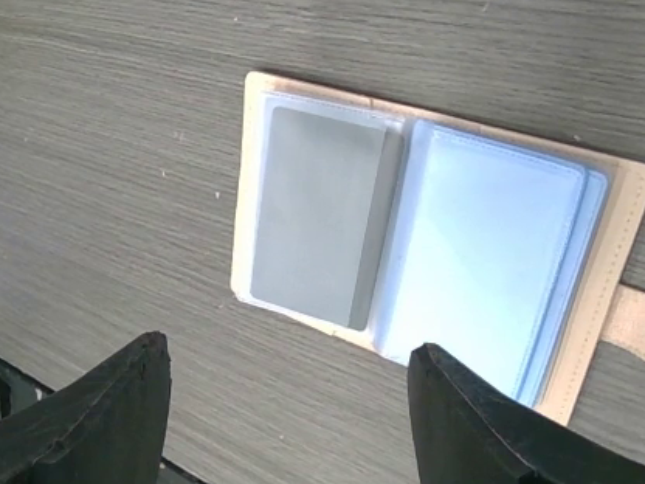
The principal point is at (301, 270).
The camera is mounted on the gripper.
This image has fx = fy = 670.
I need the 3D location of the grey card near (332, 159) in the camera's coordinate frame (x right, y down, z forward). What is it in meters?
(0.012, -0.044, 0.261)
